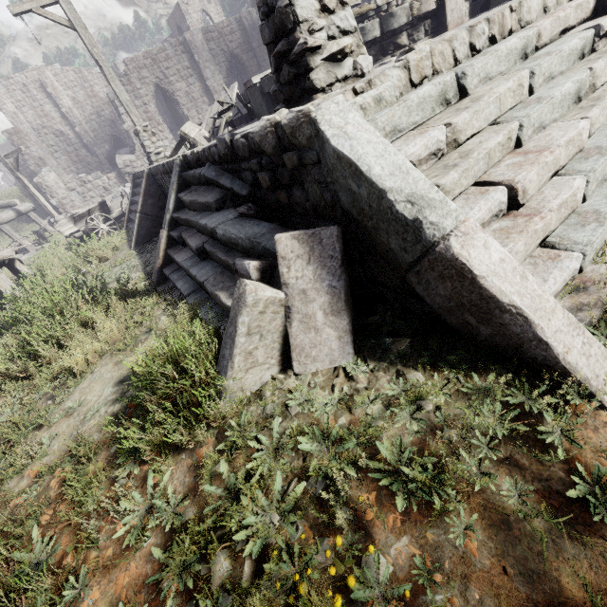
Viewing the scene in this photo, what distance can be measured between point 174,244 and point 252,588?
4.93 m

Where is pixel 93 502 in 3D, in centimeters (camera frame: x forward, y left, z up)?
(222, 153, -145)

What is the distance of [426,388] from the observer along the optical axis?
1.85 m

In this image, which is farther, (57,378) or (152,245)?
(152,245)

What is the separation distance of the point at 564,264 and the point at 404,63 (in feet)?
6.14

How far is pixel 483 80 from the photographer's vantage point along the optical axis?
258 cm

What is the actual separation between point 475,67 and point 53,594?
4.73 m

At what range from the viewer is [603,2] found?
3.08 meters

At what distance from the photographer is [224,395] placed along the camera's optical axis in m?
2.39

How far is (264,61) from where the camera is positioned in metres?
25.4

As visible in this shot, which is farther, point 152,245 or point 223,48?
point 223,48

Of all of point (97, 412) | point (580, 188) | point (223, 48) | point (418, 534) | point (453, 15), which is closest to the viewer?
point (418, 534)

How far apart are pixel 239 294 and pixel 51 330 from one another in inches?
159

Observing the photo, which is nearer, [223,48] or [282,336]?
[282,336]

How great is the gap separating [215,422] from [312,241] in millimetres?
1562

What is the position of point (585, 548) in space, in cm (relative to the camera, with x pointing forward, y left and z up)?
(123, -115, -100)

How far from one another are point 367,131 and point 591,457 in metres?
2.18

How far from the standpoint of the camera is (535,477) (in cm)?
146

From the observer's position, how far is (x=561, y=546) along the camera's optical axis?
1.25 m

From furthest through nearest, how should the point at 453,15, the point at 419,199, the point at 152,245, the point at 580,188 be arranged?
the point at 152,245 > the point at 453,15 > the point at 580,188 > the point at 419,199

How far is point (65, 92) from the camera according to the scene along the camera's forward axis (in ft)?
112

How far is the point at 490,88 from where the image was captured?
8.23ft

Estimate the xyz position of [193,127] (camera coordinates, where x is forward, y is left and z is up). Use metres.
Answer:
(8.68, 3.13, 5.03)
